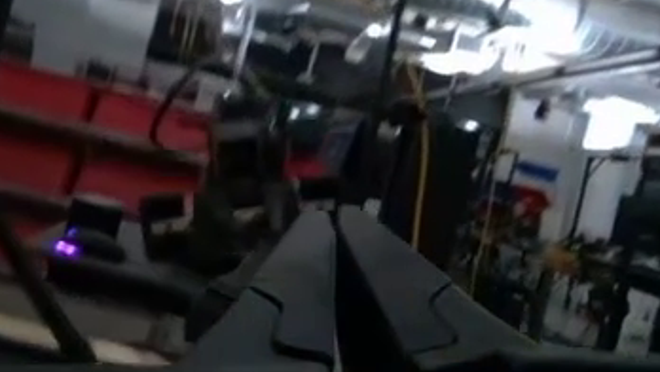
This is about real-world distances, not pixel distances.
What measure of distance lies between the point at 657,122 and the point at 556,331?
79.13 inches

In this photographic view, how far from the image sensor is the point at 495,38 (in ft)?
18.00

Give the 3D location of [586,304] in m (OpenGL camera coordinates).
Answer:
(1.939, -0.891, -5.062)

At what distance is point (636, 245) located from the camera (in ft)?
16.30

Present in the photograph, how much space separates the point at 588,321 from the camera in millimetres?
5058

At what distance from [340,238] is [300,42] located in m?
4.77

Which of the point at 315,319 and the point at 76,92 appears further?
the point at 76,92

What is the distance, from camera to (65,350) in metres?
0.71

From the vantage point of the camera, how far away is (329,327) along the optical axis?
0.219ft

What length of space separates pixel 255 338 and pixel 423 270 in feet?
0.09

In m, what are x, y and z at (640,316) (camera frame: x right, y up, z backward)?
(2.206, -0.920, -4.809)

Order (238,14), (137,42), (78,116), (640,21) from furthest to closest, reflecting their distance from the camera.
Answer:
(640,21) → (238,14) → (137,42) → (78,116)

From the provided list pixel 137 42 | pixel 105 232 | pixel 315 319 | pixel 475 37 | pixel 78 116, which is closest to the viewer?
pixel 315 319

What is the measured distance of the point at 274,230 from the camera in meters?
0.54

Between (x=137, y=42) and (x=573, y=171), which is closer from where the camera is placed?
(x=137, y=42)

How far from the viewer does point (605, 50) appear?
526.7cm

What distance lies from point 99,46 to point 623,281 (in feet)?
13.54

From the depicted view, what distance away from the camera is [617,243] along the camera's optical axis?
501.9 centimetres

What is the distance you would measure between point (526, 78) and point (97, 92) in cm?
410.3

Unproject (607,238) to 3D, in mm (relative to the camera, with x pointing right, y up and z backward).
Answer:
(2184, -400, -5237)

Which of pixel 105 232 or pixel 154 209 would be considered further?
pixel 105 232

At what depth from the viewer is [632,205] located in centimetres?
525.5

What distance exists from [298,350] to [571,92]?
19.588 ft
